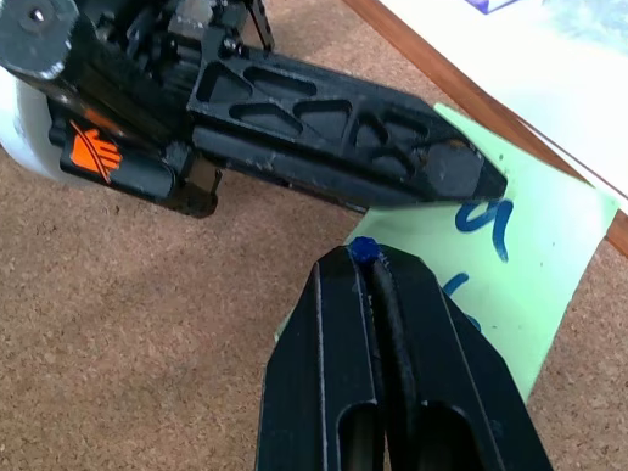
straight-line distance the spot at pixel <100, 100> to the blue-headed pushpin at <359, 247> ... 5.5 cm
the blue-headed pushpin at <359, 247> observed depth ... 9.3 cm
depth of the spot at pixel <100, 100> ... 8.7 cm
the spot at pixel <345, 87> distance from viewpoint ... 10.7 cm
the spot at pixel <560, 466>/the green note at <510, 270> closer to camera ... the green note at <510, 270>
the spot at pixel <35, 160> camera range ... 11.1 cm
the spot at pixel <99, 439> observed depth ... 14.9 cm
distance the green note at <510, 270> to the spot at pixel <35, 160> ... 11.4 cm
